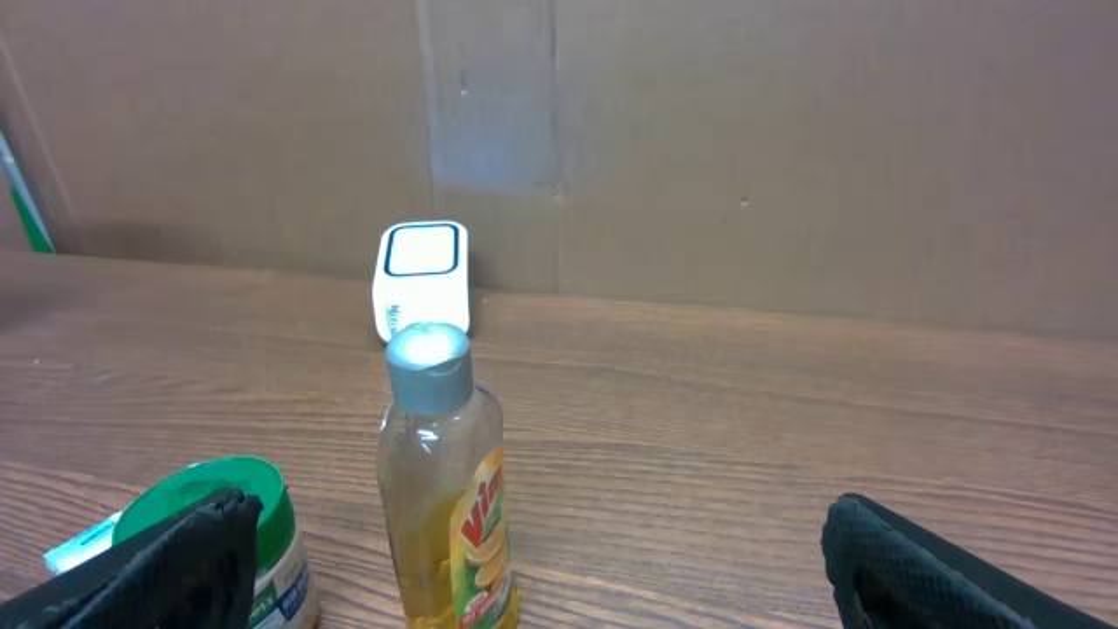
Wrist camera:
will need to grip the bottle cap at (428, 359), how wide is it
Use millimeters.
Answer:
Somewhere near 30 mm.
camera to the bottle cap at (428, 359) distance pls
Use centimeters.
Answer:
I'd say 20.2 cm.
